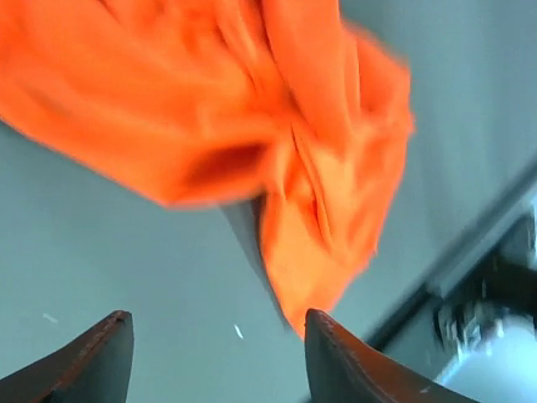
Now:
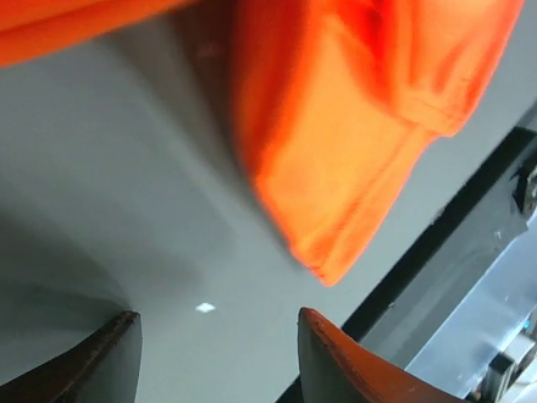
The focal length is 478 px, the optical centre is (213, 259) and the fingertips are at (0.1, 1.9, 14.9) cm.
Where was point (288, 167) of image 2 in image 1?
[278, 261]
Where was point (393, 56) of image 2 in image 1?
[323, 223]
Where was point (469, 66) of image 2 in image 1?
[363, 235]
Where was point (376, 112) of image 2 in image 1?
[321, 252]
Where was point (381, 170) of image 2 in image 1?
[327, 283]
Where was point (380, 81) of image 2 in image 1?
[321, 236]
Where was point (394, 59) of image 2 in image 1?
[324, 224]
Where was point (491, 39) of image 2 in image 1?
[373, 221]
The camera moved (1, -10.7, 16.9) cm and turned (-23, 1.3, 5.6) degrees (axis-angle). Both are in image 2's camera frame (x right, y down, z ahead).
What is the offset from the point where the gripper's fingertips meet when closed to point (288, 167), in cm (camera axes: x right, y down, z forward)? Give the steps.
Match in image 1: (278, 261)
Lens distortion: small
With the camera's turn undone = (278, 261) rotated by (23, -1.3, -5.6) degrees = (262, 52)
Parallax in y = 52 − 167 = -115 px
Pixels from centre = 52 − 259 = -207 px
Depth = (focal length × move down − pixels from centre × move ahead) ÷ parallax = (478 × (-10.7) − (-207) × 16.9) ÷ (-115) = (-5114.6 − (-3498.3)) ÷ (-115) = -1616.3 ÷ (-115) = 14.1 cm
Right of the camera = (x − centre x) × depth ÷ focal length = (288 − 213) × 14.1 ÷ 478 = 2.2 cm
Down from the camera = (y − centre y) × depth ÷ focal length = (167 − 259) × 14.1 ÷ 478 = -2.7 cm
Offset = (right, down, depth) − fingertips = (2.2, -2.7, 14.1) − (0.1, 1.9, 14.9) = (2.1, -4.6, -0.8) cm
Between the fingers? no
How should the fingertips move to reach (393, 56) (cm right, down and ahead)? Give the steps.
Match in image 1: (323, 223)
Lens distortion: small
With the camera's turn undone = (323, 223) rotated by (23, -1.3, -5.6) degrees = (310, 1)
Parallax in x = 310 − 393 = -83 px
Pixels from centre = 310 − 213 = 97 px
Depth = (focal length × move right − pixels from centre × move ahead) ÷ parallax = (478 × 1 − 97 × 16.9) ÷ (-83) = (478 − 1639.3) ÷ (-83) = -1161.3 ÷ (-83) = 14.0 cm
Right of the camera = (x − centre x) × depth ÷ focal length = (393 − 213) × 14.0 ÷ 478 = 5.3 cm
Down from the camera = (y − centre y) × depth ÷ focal length = (56 − 259) × 14.0 ÷ 478 = -5.9 cm
Offset = (right, down, depth) − fingertips = (5.3, -5.9, 14.0) − (0.1, 1.9, 14.9) = (5.2, -7.8, -0.9) cm
Between the fingers? no
